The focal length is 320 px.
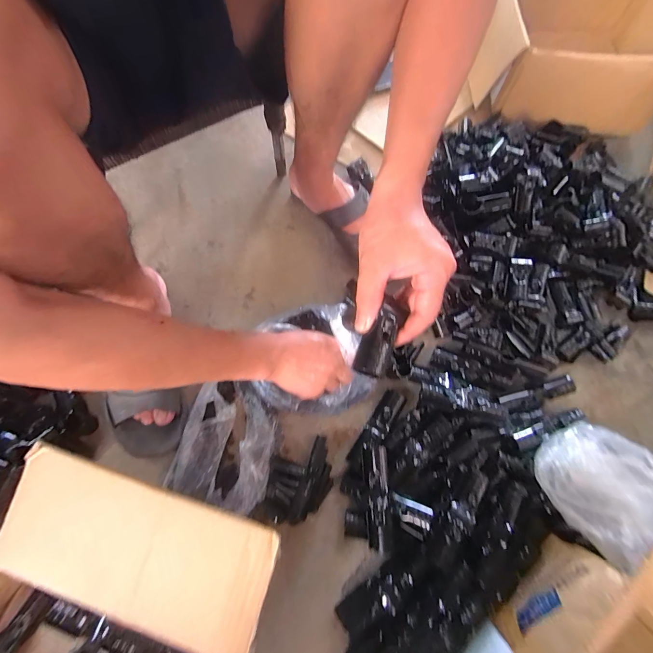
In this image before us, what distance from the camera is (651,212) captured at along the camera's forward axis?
0.617 meters

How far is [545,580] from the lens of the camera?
394mm

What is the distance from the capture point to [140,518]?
1.134 ft

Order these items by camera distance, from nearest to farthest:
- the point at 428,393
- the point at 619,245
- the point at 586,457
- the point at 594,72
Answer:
the point at 586,457
the point at 428,393
the point at 619,245
the point at 594,72

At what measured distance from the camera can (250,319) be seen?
56.1 centimetres

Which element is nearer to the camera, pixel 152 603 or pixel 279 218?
pixel 152 603

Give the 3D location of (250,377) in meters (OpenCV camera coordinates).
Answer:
(-0.095, 0.063, 0.397)

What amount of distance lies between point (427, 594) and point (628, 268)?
63.3 cm

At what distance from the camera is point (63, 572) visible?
34.4cm

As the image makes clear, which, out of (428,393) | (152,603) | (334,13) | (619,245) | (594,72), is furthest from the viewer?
(594,72)

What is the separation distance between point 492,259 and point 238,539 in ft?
1.819

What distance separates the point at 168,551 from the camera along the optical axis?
337 mm

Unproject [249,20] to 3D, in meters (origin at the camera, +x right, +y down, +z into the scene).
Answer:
(-0.074, -0.296, 0.309)

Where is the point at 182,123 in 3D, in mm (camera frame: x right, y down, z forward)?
(-206, -291, 457)

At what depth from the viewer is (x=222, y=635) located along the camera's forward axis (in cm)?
32.0

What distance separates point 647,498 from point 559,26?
4.118ft

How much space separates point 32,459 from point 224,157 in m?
0.612

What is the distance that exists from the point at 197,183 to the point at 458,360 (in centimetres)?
61.7

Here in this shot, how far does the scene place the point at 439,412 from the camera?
0.485 m

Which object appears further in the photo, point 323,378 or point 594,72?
point 594,72

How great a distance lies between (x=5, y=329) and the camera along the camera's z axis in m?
0.221

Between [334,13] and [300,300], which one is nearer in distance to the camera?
[334,13]

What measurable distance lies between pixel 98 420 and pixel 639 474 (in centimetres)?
75.5
